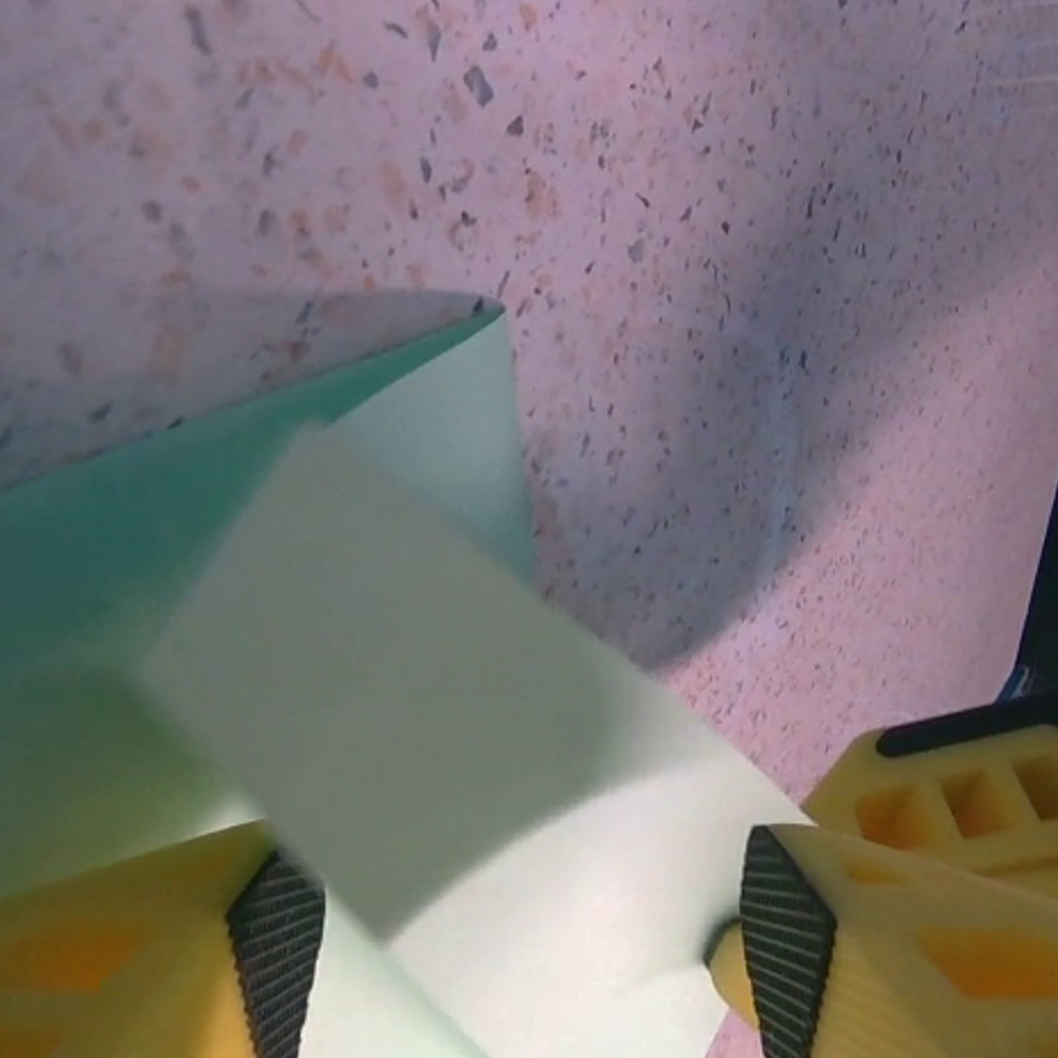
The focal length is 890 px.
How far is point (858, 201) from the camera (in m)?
0.194
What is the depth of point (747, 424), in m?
0.178
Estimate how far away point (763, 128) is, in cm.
15.4
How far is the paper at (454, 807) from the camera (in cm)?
8.5
